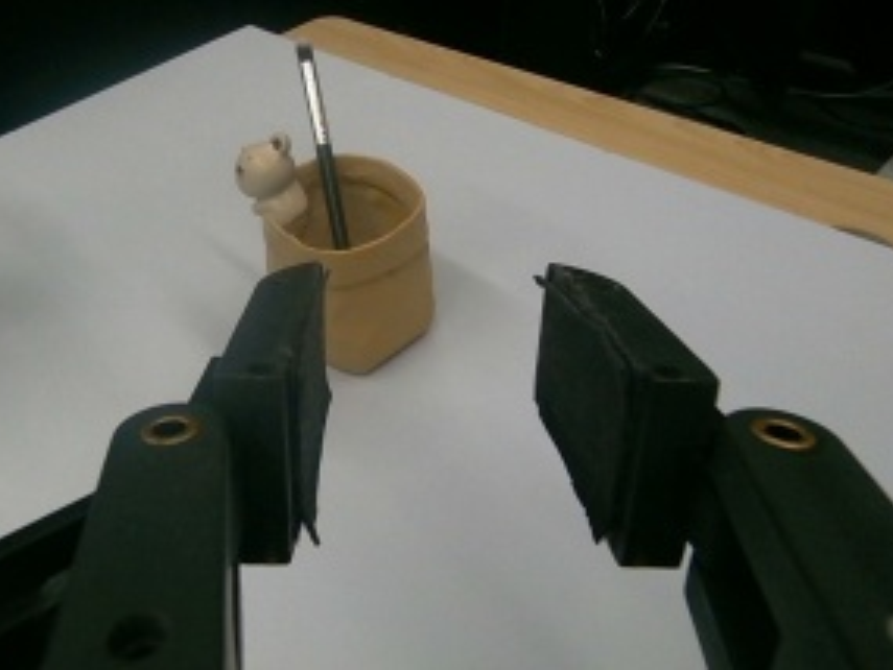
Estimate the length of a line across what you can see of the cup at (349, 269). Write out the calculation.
True size ~ 10.5 cm
Endpoints: (338, 155), (360, 373)
Size in pixels = sqrt((360 - 338)**2 + (373 - 155)**2) = 219 px
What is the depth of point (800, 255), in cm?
35.1
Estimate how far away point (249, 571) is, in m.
0.260
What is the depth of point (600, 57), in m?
1.717
